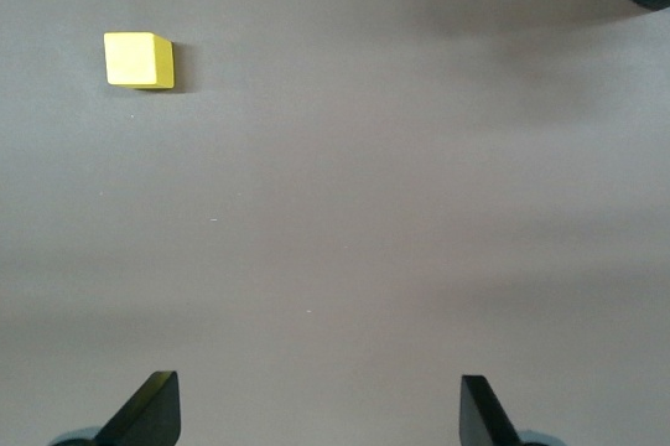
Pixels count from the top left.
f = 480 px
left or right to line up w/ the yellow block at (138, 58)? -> Left
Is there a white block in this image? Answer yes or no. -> No
